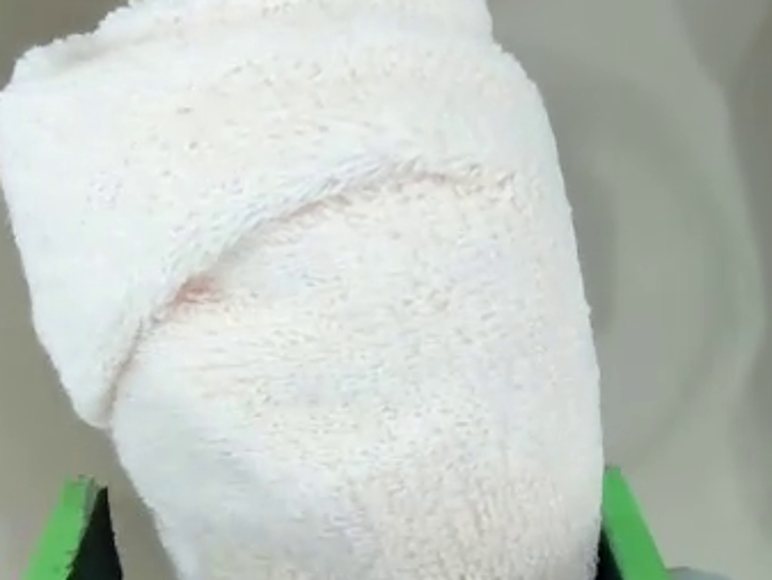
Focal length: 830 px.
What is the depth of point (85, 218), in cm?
9.8
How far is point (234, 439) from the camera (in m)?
0.100
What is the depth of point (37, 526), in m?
0.170
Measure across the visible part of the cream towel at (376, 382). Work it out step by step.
Real size ≈ 6.8 cm
Edge pixels: (118, 444), (590, 331)
Size in the image = √((590 − 118)² + (444 − 331)²) = 485 px
